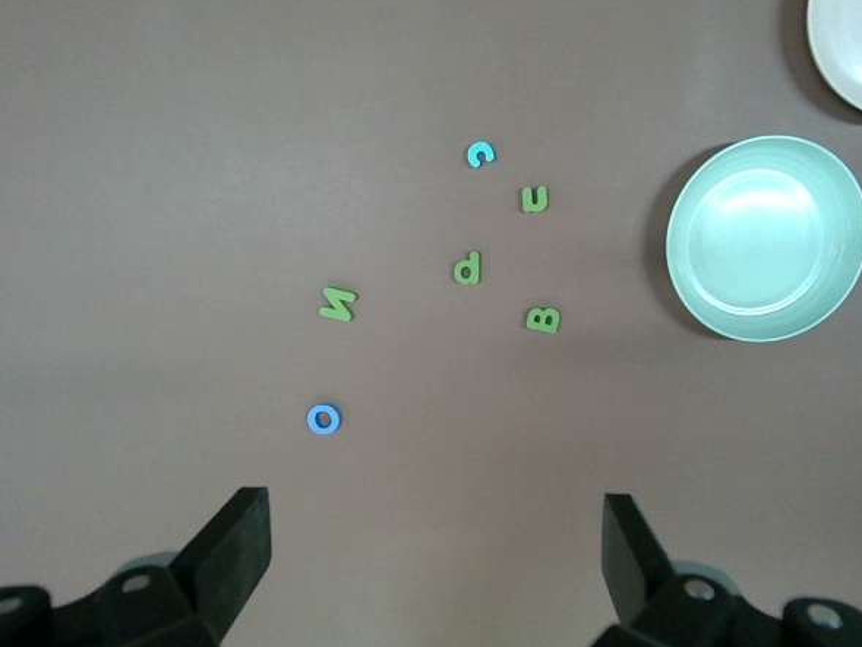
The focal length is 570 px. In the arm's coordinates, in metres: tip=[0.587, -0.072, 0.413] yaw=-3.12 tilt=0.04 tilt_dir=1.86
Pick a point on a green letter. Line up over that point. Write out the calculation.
Green letter: pixel (337, 296)
Where the gripper would land: (459, 317)
Gap right in the image ≈ -0.121 m
Gap up in the image ≈ 0.025 m
Image right, in the arm's axes = (cos(yaw), sin(yaw)) = (cos(-3.12), sin(-3.12)) = (-1.000, -0.022)
Image up, in the arm's axes = (-sin(yaw), cos(yaw)) = (0.022, -1.000)
Move = gap right × image right + gap up × image up = -0.121 × (-1.000, -0.022) + 0.025 × (0.022, -1.000) = (0.122, -0.022) m
Target = tip + move = (0.587, -0.072) + (0.122, -0.022) = (0.709, -0.094) m
Length of the move = √(0.122² + (-0.022)²) = 0.124 m
Already lined up (within 0.02 m)? 0.124 ≥ 0.02, so no
